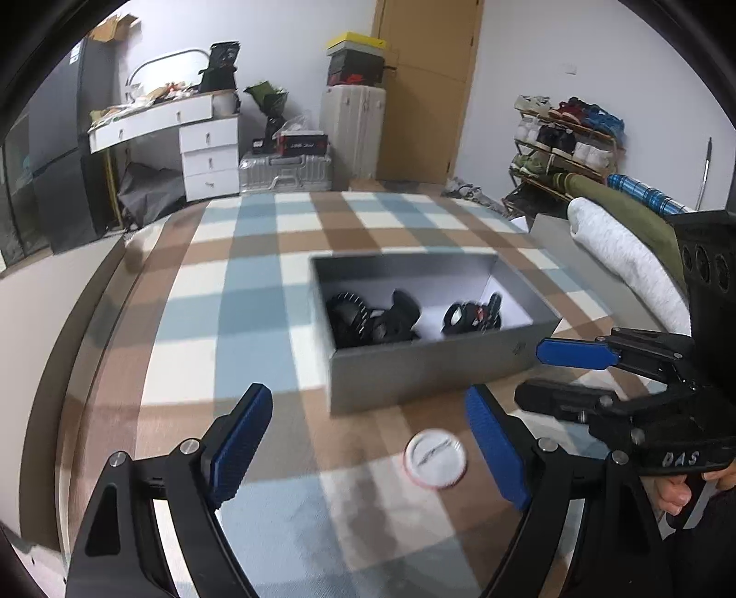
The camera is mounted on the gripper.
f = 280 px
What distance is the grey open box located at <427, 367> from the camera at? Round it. 7 inches
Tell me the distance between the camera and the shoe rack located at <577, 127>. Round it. 35 inches
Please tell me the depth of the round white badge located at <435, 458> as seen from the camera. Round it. 6 inches
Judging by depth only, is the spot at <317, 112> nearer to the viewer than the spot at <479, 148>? yes
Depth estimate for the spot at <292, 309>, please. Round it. 10 inches
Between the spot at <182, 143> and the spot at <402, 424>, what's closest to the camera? the spot at <402, 424>
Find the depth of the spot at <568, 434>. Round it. 7 inches
